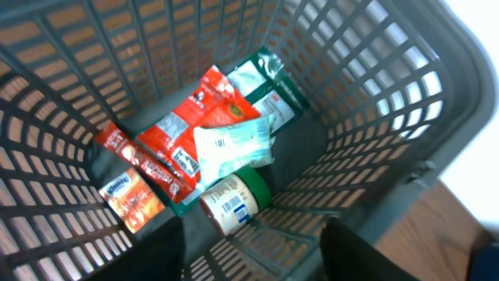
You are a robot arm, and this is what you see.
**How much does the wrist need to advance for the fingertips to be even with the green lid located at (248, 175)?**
roughly 9.0 inches

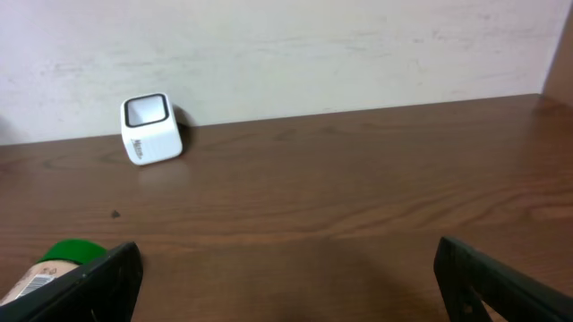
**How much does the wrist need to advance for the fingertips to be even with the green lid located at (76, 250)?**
roughly 4.7 inches

